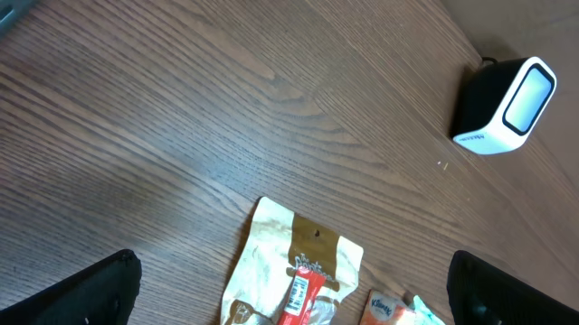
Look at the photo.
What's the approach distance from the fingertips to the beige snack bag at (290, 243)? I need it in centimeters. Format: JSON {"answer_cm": 15.1}
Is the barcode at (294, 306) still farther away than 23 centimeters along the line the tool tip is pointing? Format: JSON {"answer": false}
